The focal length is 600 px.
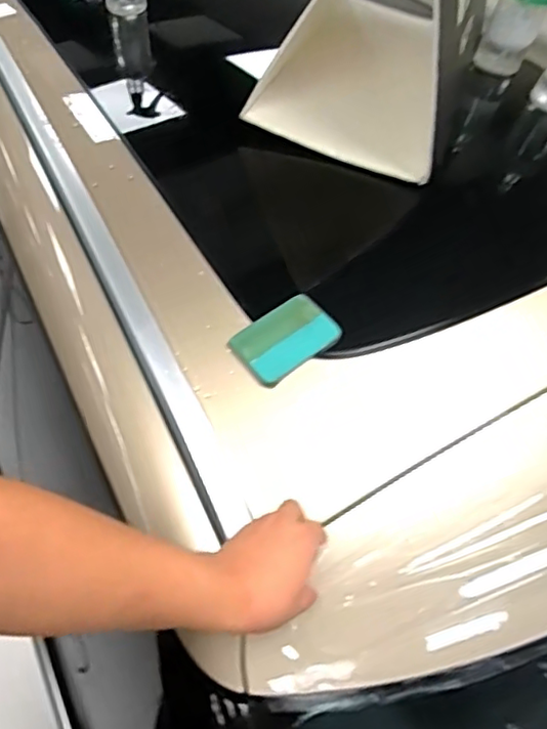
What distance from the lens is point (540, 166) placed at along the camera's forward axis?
122.0cm

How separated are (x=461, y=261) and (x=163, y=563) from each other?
1.080m

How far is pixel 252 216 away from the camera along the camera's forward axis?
3.074 feet

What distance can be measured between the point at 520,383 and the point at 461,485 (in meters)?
0.163

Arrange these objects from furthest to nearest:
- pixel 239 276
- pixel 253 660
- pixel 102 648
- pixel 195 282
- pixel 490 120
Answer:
pixel 102 648 → pixel 490 120 → pixel 239 276 → pixel 195 282 → pixel 253 660

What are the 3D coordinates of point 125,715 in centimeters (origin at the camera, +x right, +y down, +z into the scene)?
(-47.6, 107.8, 204.5)

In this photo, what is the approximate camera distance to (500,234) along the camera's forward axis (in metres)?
1.305

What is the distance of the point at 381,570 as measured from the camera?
25.73 inches

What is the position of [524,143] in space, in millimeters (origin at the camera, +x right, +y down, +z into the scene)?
(484, -434, 1196)

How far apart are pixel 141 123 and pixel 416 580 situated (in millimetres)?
1768

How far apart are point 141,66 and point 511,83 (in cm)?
82.4

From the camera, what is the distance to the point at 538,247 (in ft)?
4.190

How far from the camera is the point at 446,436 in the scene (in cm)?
71.9

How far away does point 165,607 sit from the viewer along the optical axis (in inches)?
17.38

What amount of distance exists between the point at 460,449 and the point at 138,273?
0.434 metres

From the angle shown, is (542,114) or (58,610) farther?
(542,114)

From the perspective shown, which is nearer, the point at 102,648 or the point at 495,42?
the point at 495,42

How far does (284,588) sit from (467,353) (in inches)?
15.58

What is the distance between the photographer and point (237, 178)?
3.162 feet

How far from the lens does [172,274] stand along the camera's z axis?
0.771 m

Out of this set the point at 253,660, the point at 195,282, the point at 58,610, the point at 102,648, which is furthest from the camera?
the point at 102,648

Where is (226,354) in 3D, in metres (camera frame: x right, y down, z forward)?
(-0.056, -0.014, 0.719)

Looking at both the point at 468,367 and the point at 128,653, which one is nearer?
the point at 468,367
